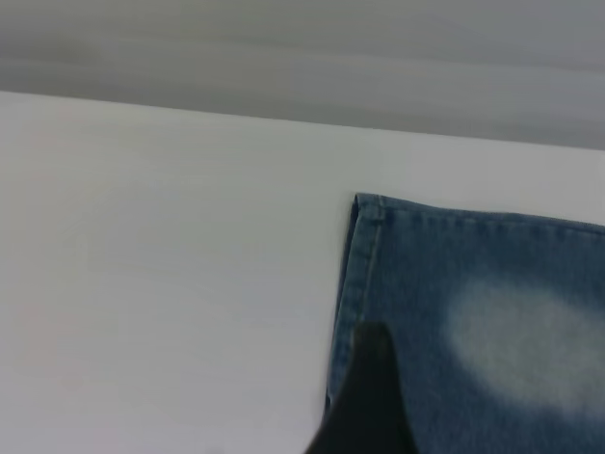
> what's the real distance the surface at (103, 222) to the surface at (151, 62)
~148 millimetres
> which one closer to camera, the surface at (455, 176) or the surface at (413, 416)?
The surface at (413, 416)
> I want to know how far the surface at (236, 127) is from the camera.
~508 millimetres
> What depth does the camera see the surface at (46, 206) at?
~438 millimetres
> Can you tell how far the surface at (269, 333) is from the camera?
~412 millimetres
